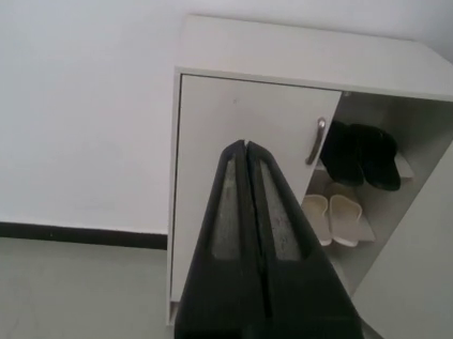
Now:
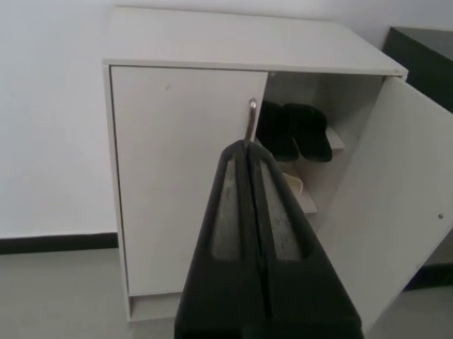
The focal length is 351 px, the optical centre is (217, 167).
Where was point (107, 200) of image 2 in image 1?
[160, 202]
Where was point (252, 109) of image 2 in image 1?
[319, 128]
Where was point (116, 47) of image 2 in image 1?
[188, 56]
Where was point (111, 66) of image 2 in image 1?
[183, 75]
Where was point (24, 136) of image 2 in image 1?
[91, 133]
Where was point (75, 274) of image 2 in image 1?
[122, 270]
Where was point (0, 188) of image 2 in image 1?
[64, 179]
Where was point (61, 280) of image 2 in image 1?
[108, 274]
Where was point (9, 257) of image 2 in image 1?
[64, 244]
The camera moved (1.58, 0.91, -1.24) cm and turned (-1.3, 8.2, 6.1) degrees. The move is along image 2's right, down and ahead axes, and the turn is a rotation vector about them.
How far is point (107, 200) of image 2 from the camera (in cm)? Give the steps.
In image 1: (160, 202)
Lens distortion: small
Without the rotation = (160, 202) rotated by (1.3, -8.2, -6.1) degrees = (111, 204)
Parallax in x = 111 − 107 = 4 px, too small to triangulate
Depth ≈ 101.4 cm
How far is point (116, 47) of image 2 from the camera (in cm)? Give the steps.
In image 1: (188, 56)
Lens distortion: small
Without the rotation = (188, 56) rotated by (1.3, -8.2, -6.1) degrees = (124, 51)
Parallax in x = 124 − 116 = 8 px, too small to triangulate
Depth ≈ 51.2 cm
